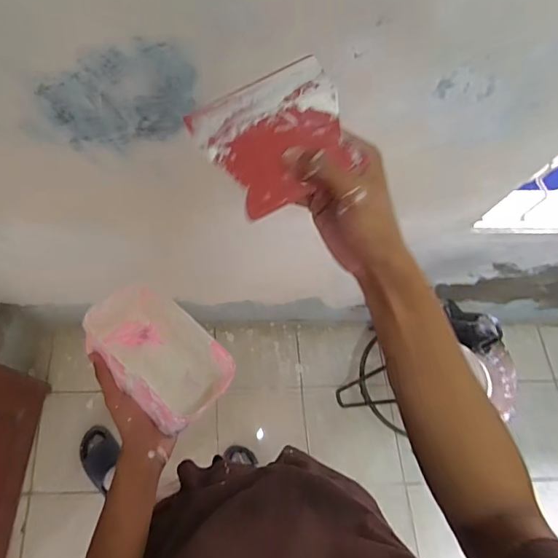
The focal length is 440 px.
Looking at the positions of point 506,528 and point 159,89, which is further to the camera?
point 159,89

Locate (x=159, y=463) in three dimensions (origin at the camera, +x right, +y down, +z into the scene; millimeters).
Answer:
(-144, 209, 525)

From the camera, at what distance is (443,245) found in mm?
1088

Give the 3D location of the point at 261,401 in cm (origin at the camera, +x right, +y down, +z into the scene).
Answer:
(-8.1, 41.1, 161.4)

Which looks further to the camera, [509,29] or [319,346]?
[319,346]

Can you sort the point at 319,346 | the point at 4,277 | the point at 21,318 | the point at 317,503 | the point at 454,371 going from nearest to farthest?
the point at 454,371 < the point at 317,503 < the point at 4,277 < the point at 21,318 < the point at 319,346

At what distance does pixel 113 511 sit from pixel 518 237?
1.02m

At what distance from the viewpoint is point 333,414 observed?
1603 millimetres

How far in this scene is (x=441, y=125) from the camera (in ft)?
2.11

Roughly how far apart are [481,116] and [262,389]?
1213 millimetres

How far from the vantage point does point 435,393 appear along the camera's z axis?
16.15 inches

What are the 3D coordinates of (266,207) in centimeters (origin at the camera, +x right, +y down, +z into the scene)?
(-1.2, -5.9, 33.8)

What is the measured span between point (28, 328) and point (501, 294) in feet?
4.99

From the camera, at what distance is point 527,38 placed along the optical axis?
0.53 meters

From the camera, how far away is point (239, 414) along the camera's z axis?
1.58 metres

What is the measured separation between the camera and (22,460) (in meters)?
1.33

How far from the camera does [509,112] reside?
0.63 metres

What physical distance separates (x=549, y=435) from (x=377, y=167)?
168.1 centimetres

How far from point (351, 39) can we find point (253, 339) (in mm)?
1254

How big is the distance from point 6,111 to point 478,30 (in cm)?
60.5

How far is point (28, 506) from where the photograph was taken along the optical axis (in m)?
1.36

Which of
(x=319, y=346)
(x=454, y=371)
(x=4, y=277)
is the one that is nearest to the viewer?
(x=454, y=371)

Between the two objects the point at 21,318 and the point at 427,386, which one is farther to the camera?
the point at 21,318
